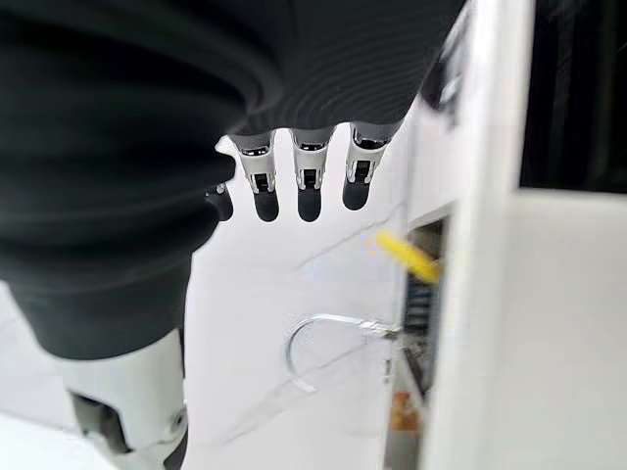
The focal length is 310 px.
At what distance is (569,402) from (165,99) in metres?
0.590

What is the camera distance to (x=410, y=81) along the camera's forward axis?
0.081 m

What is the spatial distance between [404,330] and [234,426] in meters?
0.708

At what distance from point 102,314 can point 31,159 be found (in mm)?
28

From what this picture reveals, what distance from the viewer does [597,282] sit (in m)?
0.405

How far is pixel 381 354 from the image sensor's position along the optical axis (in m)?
0.973

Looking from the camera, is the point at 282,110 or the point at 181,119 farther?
the point at 282,110

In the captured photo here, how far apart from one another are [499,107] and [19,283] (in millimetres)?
471

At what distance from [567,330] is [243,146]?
19.88 inches

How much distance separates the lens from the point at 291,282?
1.016m

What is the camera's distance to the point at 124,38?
1.61 inches

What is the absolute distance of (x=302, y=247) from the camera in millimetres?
1000

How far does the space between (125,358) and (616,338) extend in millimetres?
580

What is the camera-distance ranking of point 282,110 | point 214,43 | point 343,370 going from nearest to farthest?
point 214,43 < point 282,110 < point 343,370

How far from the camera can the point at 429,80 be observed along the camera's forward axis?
23.55 inches

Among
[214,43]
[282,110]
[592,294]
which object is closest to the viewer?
[214,43]

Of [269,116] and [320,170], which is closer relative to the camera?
[269,116]

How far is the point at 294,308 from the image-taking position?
1021 millimetres

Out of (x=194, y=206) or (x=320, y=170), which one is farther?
(x=320, y=170)

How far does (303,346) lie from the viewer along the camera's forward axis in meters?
1.023

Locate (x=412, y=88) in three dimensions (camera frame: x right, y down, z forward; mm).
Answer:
(31, -44, 85)

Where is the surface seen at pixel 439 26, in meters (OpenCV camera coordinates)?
(0.030, -0.047, 0.065)

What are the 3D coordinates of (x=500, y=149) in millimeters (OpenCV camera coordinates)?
(246, -123, 377)
